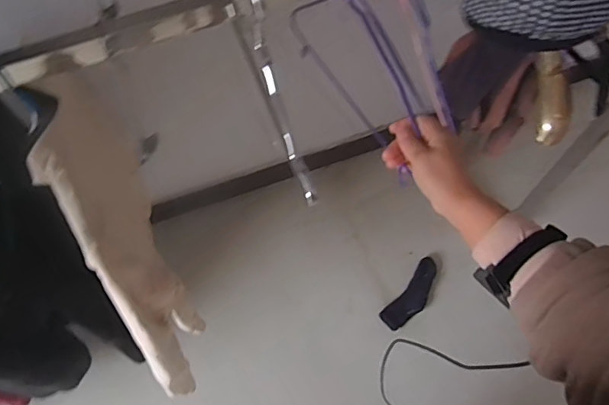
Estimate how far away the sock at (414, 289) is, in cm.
144.5
